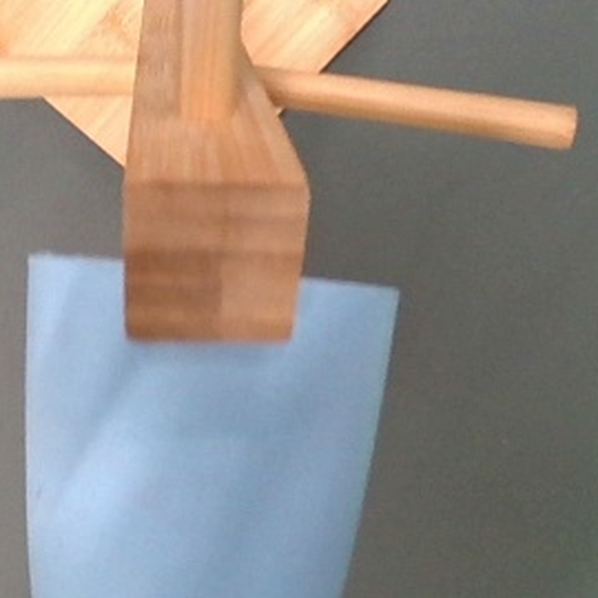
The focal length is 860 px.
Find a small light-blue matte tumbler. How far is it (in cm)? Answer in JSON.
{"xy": [198, 470], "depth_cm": 15.4}
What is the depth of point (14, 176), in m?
0.459
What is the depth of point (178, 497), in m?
0.156
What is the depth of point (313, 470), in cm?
16.2
